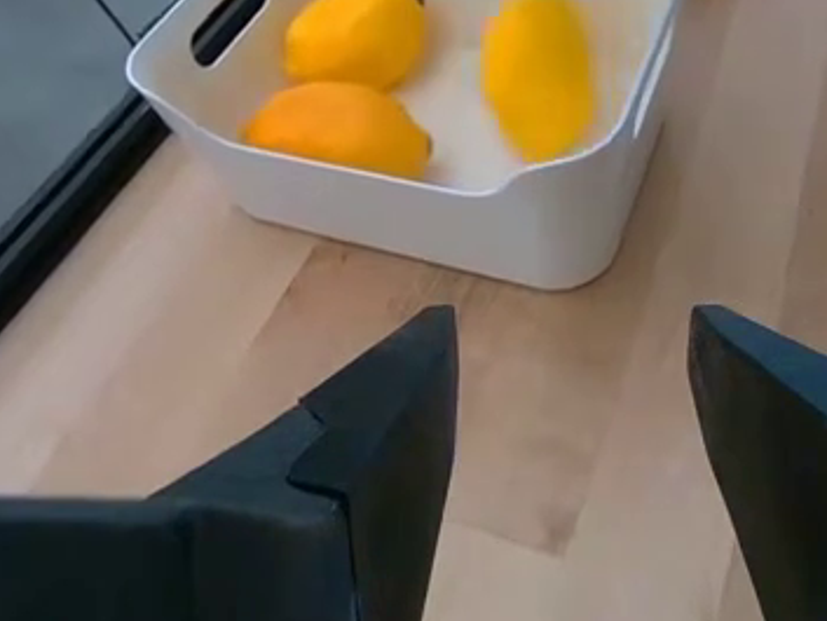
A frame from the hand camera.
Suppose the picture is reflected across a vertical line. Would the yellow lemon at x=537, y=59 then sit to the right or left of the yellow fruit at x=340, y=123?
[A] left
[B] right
A
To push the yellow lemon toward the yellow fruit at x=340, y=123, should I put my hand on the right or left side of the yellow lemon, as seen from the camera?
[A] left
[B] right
B
